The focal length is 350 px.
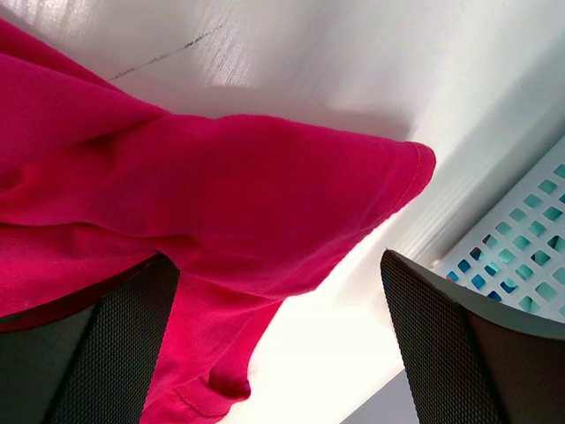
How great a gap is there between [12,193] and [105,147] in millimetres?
30

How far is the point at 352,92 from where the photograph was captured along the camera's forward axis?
0.136 meters

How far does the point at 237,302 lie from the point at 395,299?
0.236ft

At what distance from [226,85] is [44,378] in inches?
3.70

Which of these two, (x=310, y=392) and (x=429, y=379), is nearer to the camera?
(x=429, y=379)

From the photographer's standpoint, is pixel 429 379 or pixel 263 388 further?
pixel 263 388

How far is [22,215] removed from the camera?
0.351 ft

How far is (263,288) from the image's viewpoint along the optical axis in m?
0.158

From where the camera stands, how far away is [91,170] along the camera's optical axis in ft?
0.354

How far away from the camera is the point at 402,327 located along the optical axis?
4.77 inches

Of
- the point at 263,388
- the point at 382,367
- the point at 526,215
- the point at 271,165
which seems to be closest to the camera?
the point at 271,165

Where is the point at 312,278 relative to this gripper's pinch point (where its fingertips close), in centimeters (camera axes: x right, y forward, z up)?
(1.7, 2.6, -1.6)

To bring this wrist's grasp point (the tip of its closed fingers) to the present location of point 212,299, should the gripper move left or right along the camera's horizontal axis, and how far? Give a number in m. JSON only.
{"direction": "left", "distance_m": 0.030}

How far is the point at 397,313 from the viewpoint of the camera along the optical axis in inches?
4.99

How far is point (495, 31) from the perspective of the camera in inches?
5.60

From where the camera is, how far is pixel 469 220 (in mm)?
224

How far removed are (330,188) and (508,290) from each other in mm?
122

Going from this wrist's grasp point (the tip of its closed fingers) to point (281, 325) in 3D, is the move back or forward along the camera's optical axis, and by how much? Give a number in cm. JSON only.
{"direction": "forward", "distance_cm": 6.9}

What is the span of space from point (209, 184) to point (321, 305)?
5.25 inches

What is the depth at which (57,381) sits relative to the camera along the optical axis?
0.070 m

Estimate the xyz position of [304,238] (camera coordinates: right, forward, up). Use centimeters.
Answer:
(0.8, 14.0, -1.1)

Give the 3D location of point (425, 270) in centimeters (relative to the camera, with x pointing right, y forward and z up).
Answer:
(4.7, 11.5, -2.0)

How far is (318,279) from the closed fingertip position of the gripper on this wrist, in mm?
40

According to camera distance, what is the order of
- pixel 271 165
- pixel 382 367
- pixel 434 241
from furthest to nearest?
pixel 382 367 → pixel 434 241 → pixel 271 165

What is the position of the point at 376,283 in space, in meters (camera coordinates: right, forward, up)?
(0.062, 0.229, -0.047)

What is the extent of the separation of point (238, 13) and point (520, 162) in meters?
0.188

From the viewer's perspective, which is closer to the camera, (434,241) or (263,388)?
(434,241)
